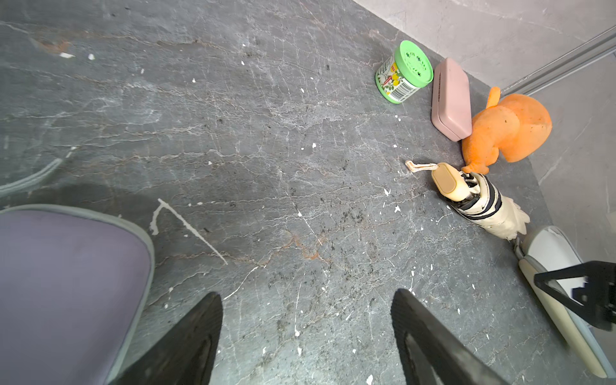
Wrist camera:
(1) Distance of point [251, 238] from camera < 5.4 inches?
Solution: no
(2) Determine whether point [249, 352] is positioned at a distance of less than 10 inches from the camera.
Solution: yes
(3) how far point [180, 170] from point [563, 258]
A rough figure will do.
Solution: ~22 inches
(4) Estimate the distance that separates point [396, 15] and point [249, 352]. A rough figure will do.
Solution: ~22 inches
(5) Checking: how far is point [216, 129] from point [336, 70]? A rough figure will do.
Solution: ~8 inches
